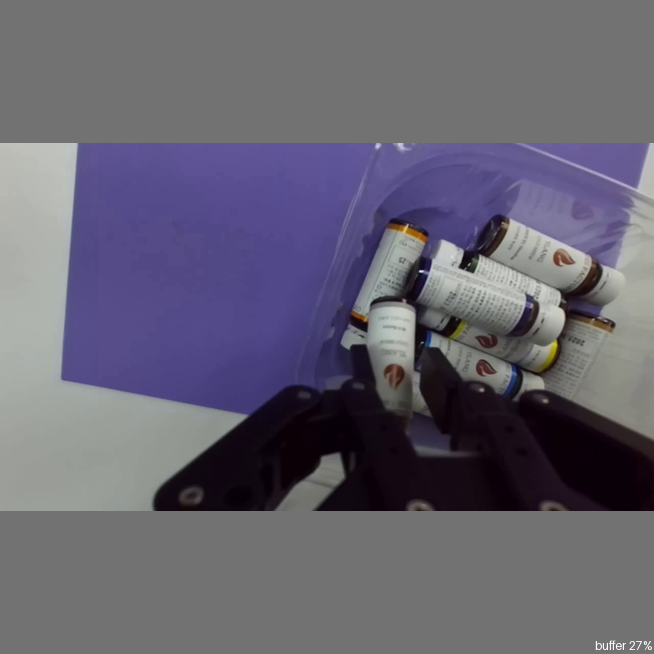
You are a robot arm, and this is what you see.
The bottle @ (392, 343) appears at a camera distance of 16.4 cm.
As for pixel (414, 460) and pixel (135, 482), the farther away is pixel (135, 482).
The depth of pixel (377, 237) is 22.9 cm.
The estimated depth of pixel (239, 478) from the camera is 8.5 cm.
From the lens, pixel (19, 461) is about 25.5 cm away.
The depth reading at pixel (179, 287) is 23.5 cm.
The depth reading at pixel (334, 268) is 23.2 cm.
